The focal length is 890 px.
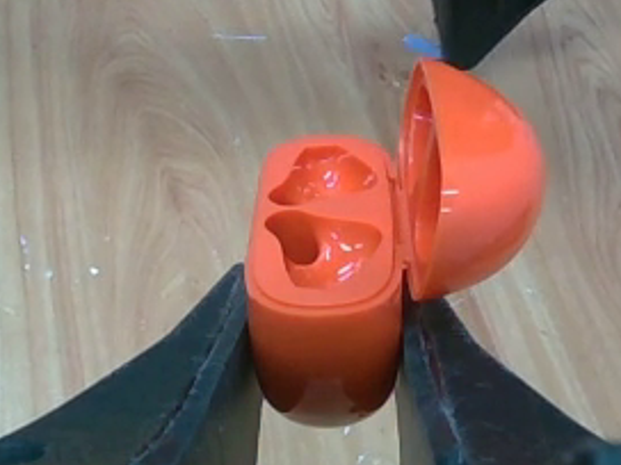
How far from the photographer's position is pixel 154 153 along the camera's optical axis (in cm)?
33.6

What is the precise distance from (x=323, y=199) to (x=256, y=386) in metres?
0.028

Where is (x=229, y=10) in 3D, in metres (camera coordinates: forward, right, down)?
(0.380, -0.034, -0.096)

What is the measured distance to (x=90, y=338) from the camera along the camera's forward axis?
295mm

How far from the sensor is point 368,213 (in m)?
0.123

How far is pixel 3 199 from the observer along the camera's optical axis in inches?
12.39

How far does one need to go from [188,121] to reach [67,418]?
10.45 inches

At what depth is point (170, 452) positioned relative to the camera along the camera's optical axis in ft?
0.258

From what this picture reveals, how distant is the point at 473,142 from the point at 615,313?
25.1cm

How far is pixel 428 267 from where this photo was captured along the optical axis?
11.0 centimetres

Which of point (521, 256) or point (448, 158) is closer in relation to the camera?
point (448, 158)

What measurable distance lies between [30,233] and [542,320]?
18.6 centimetres

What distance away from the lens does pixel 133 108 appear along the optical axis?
1.130 feet

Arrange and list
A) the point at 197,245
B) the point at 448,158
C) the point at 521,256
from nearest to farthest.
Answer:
the point at 448,158
the point at 197,245
the point at 521,256

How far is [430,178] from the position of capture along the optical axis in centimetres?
12.0

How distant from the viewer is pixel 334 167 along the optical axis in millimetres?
139

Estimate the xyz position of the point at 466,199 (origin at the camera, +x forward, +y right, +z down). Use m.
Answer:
(0.105, 0.019, -0.004)

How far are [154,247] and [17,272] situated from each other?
0.045 m

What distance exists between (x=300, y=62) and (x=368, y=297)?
10.78 inches

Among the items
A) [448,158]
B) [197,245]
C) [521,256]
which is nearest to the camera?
[448,158]

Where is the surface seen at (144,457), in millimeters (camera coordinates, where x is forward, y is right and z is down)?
(77, -14, 19)
